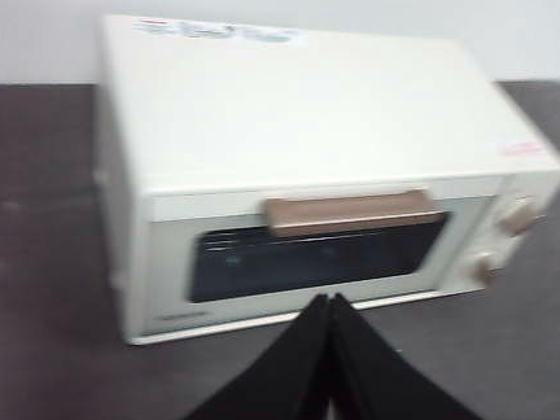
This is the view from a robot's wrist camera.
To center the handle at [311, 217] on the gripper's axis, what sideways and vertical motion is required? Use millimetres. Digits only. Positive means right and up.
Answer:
(-13, -86)
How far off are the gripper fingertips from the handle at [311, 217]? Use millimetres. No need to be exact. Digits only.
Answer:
287
